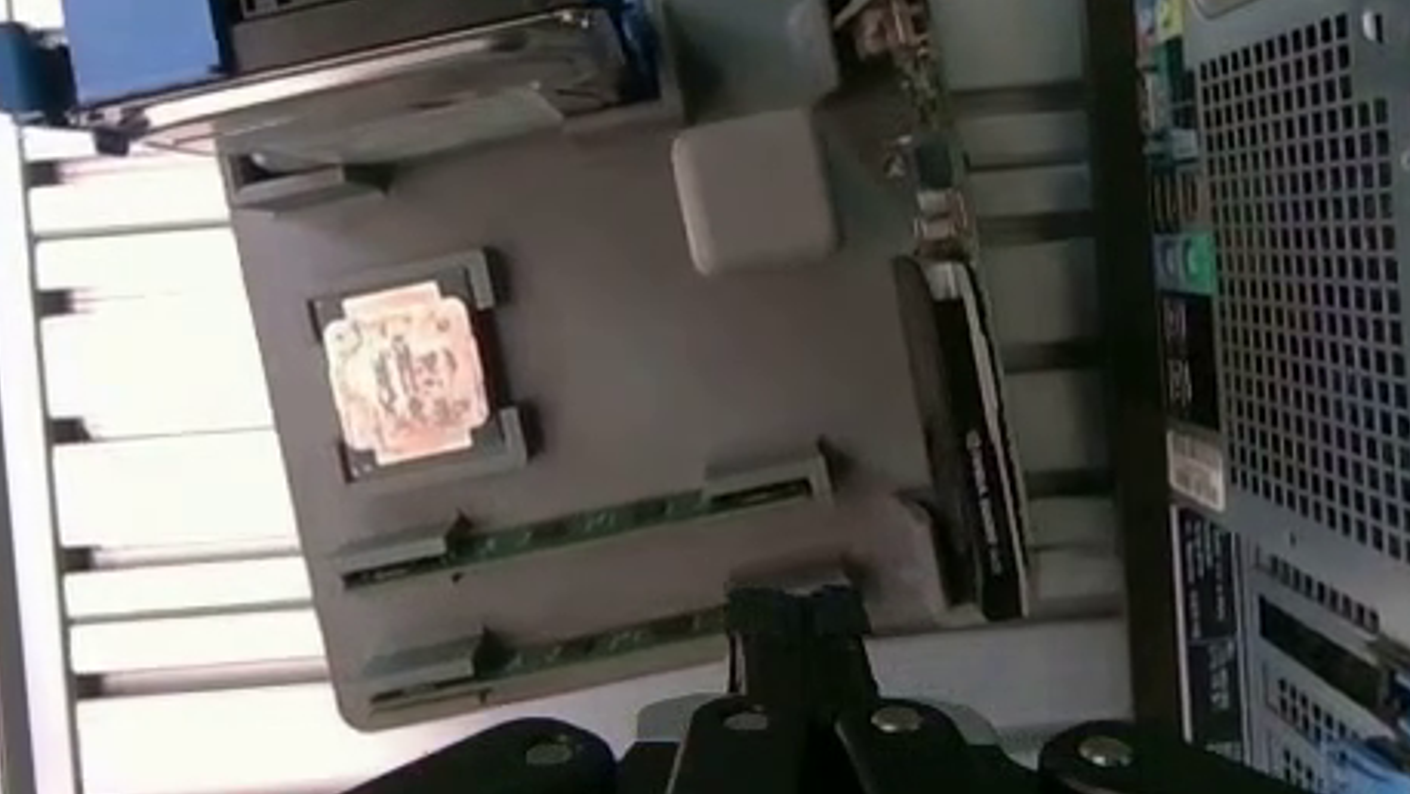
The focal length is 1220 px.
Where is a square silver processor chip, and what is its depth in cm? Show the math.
Location: (404, 367)
Endpoints: (389, 291), (423, 457)
Size in pixels = sqrt((423 - 389)**2 + (457 - 291)**2) = 169 px
Actual size ~ 4.9 cm
Depth = focal length * actual size / size in pixels = 1220 * 4.9 / 169 = 35.4 cm
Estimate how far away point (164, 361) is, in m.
0.37
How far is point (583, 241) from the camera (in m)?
0.36
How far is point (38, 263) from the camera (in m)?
0.37
